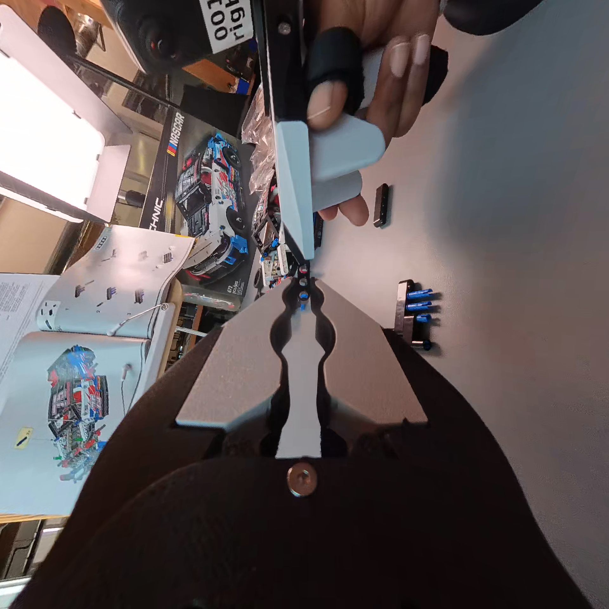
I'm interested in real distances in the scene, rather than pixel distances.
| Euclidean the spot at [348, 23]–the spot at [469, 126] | 3.8 inches |
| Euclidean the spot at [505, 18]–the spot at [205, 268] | 23.5 inches |
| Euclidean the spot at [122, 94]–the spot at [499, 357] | 242.8 inches |
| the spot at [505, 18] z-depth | 6.0 inches |
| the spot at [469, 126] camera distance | 6.5 inches |
